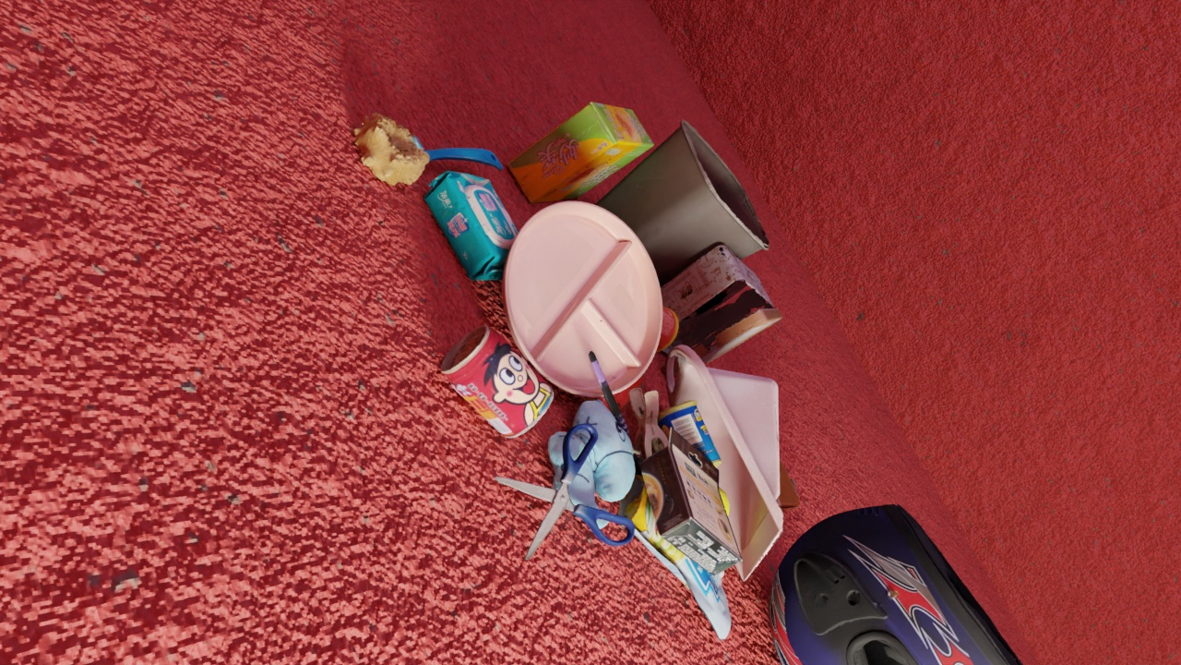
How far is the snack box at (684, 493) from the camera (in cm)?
94.7
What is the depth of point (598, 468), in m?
0.880
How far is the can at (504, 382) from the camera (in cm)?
80.4
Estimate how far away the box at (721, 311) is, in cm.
130.6
